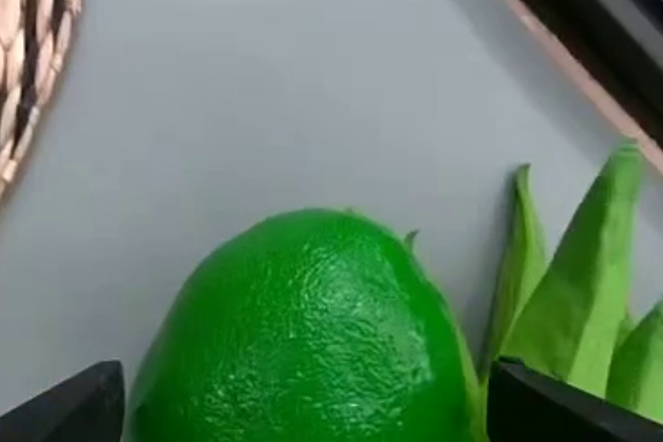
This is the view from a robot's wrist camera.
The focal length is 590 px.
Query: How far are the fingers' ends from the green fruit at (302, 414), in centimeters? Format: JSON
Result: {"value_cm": 0.9}
